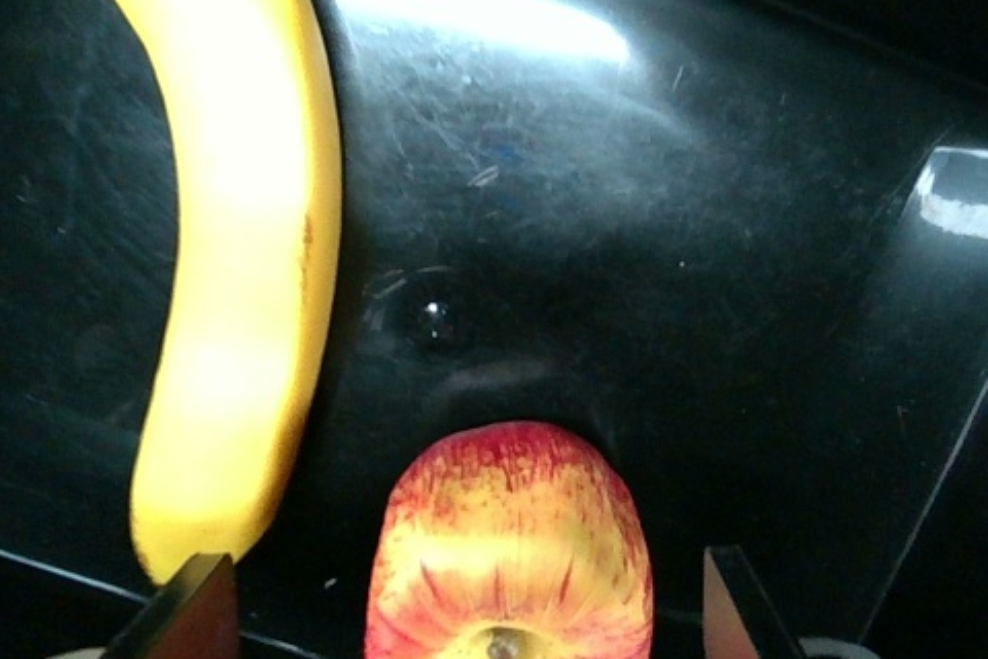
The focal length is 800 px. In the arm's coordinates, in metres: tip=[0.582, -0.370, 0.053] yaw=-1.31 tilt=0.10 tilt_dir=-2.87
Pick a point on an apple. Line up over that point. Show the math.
Apple: at (507, 643)
Going straight down, the gripper lands at: (475, 568)
Gap right in the image ~ 0.006 m
Gap up in the image ~ -0.016 m
Image right, in the arm's axes = (cos(yaw), sin(yaw)) = (cos(-1.31), sin(-1.31)) = (0.258, -0.966)
Image up, in the arm's axes = (-sin(yaw), cos(yaw)) = (0.966, 0.258)
Move = gap right * image right + gap up * image up = 0.006 * (0.258, -0.966) + (-0.016) * (0.966, 0.258) = (-0.014, -0.010) m
Target = tip + move = (0.582, -0.370) + (-0.014, -0.010) = (0.568, -0.380) m
Length of the move = sqrt((-0.014)**2 + (-0.010)**2) = 0.017 m
Lined up before the move (within 0.02 m)? 0.017 < 0.02, so yes
